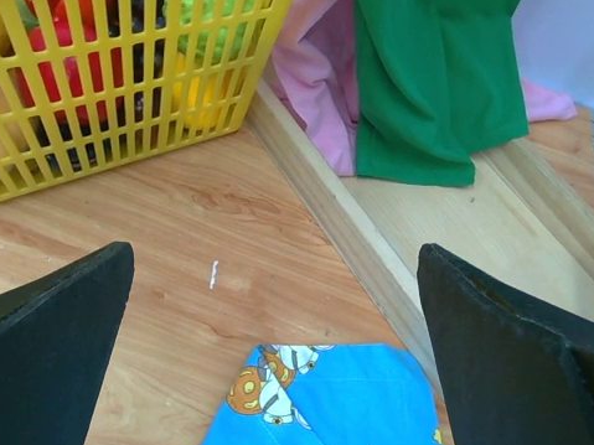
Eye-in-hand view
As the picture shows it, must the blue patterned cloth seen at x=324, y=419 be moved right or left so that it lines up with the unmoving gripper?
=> Left.
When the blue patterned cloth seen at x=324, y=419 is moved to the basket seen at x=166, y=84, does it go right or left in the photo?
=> Left.
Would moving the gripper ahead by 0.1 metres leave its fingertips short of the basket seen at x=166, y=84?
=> Yes.
